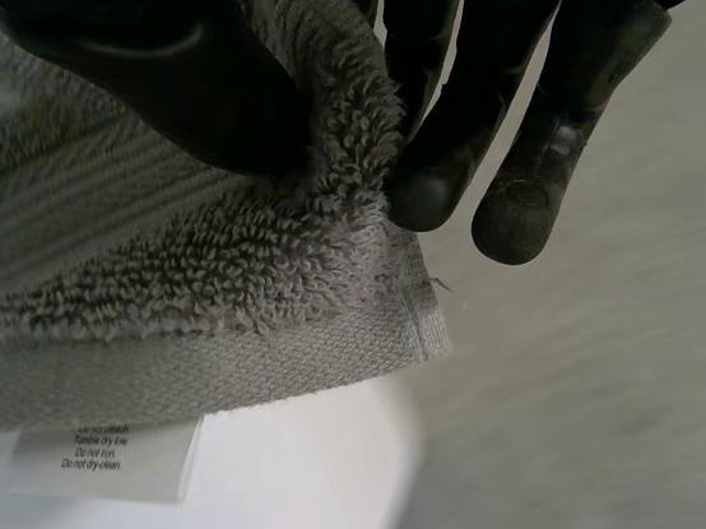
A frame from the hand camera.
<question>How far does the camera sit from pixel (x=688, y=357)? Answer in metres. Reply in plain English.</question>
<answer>Around 0.553 m.</answer>
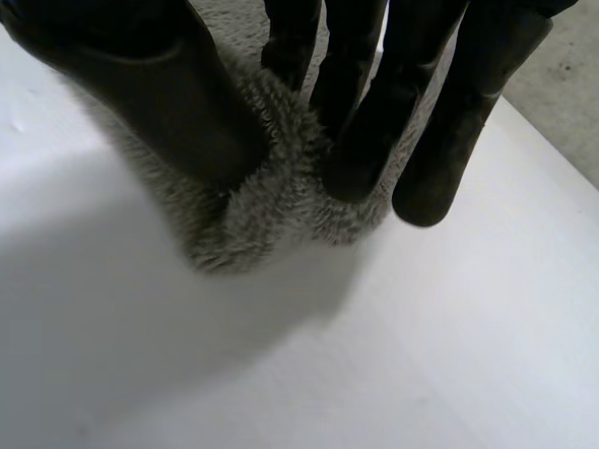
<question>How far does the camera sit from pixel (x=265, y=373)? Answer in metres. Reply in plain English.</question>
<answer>Around 0.219 m.</answer>
